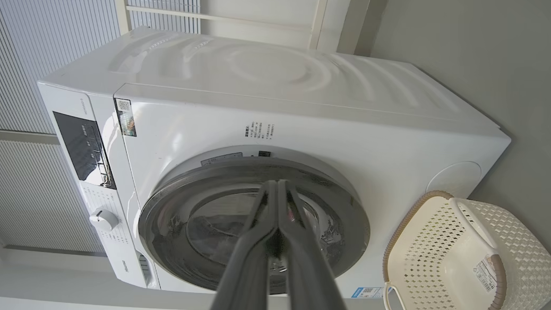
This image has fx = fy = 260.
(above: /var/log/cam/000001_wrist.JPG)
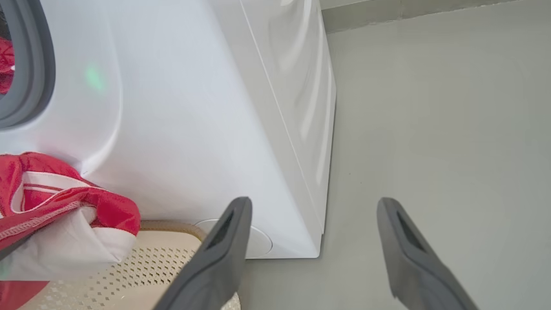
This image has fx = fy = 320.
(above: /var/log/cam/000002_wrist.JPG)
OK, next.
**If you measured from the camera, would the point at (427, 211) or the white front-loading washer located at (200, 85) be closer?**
the white front-loading washer located at (200, 85)

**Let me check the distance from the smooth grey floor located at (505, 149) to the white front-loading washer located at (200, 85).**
47.8 cm

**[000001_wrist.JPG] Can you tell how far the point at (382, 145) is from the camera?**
45.2 cm

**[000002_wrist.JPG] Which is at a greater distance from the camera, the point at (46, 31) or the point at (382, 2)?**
the point at (382, 2)

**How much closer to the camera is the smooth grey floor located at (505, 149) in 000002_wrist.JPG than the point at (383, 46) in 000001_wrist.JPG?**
48.2 cm

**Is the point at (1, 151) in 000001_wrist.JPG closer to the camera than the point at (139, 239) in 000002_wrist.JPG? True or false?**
false

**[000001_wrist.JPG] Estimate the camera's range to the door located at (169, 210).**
47.0 cm

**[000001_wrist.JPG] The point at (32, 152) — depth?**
123.0 cm

